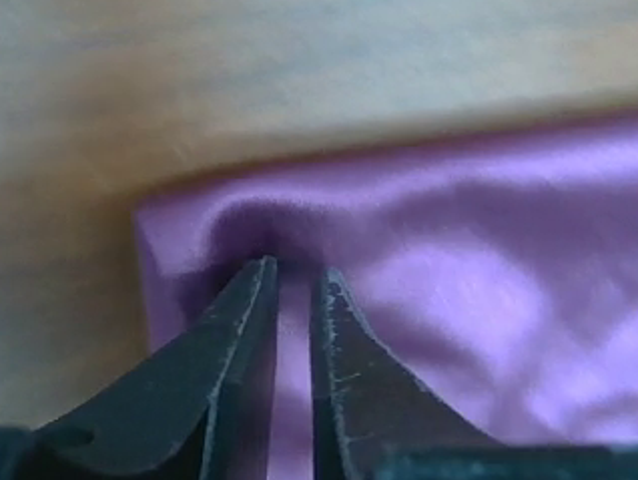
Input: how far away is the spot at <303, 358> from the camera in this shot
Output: About 6.7 in.
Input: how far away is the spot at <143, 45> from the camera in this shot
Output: About 5.6 in.
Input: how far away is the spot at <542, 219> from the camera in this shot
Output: About 6.9 in.
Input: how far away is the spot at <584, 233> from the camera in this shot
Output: About 7.1 in.
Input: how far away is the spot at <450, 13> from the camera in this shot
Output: About 6.1 in.
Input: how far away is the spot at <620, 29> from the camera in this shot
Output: About 6.5 in.
